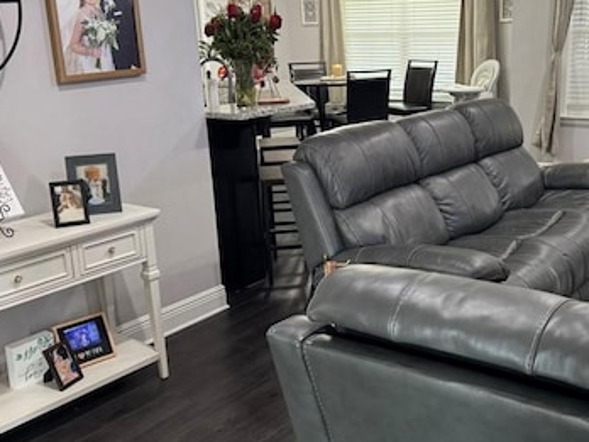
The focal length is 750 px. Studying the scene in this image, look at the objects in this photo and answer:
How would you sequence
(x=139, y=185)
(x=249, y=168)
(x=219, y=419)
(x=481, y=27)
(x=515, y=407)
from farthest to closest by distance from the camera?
1. (x=481, y=27)
2. (x=249, y=168)
3. (x=139, y=185)
4. (x=219, y=419)
5. (x=515, y=407)

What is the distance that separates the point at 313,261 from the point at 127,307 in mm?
1005

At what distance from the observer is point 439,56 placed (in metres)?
8.15

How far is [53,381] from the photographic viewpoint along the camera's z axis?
3.01 metres

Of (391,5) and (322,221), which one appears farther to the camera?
(391,5)

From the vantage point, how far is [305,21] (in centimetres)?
909

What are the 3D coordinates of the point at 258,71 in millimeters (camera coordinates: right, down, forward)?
(-198, -835, 4241)

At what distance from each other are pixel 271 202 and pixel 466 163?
129 centimetres

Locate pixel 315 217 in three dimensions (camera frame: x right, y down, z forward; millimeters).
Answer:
(89, -14, 3041)

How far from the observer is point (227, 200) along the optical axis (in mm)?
4212

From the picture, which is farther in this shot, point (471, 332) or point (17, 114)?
point (17, 114)

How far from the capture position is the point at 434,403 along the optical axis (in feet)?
4.34

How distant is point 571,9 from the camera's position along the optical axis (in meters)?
6.15

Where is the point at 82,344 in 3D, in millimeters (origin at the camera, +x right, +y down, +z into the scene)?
(-845, 497, 3145)

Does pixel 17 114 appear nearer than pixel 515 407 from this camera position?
No

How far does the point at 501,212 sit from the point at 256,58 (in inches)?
62.3

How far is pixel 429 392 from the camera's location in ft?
4.34

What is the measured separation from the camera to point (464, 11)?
296 inches

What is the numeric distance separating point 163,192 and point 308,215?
0.94 m

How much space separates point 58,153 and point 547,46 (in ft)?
15.4

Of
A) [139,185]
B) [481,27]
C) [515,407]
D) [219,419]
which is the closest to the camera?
[515,407]

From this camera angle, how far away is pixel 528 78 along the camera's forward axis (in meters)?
6.63

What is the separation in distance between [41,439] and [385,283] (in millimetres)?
1956
